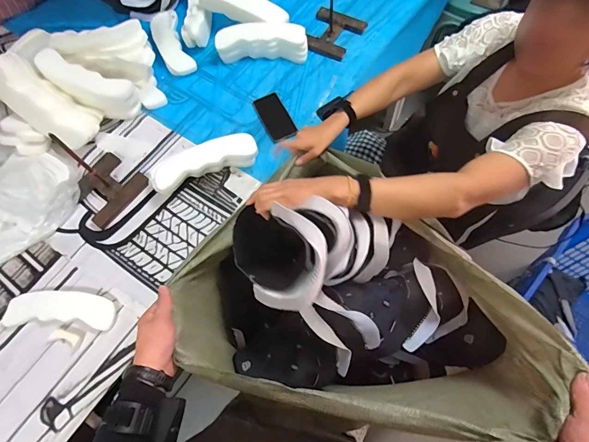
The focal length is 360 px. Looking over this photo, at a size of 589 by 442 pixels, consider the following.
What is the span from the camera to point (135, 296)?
0.851 meters

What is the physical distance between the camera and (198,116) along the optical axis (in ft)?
3.452

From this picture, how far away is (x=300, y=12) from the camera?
117.9 centimetres

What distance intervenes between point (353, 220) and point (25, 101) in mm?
880

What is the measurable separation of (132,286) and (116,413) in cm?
42.8

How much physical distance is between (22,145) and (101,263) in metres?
0.374

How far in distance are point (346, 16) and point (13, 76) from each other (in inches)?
36.98

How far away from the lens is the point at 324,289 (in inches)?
25.44

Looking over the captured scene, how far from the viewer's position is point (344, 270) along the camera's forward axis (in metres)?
0.608

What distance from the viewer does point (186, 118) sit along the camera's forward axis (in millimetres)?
1054

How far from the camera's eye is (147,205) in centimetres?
94.4

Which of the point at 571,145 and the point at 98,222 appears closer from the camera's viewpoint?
the point at 571,145

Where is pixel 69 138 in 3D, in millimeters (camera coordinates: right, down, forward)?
(-611, -222, 980)

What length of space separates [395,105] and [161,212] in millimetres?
1327

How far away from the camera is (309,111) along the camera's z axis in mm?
1042

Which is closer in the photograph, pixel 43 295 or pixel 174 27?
pixel 43 295

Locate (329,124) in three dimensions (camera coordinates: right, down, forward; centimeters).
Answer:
(8.2, -22.3, 83.8)

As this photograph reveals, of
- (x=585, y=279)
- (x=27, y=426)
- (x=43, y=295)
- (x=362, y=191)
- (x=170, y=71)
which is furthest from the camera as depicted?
(x=585, y=279)

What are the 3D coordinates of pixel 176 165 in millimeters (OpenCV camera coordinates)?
(-293, -138, 897)

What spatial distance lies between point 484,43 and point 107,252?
1025mm

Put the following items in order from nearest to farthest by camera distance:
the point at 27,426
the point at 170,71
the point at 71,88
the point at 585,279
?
the point at 27,426 → the point at 71,88 → the point at 170,71 → the point at 585,279

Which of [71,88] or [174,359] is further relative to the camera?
[71,88]

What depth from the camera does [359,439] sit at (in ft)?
4.341
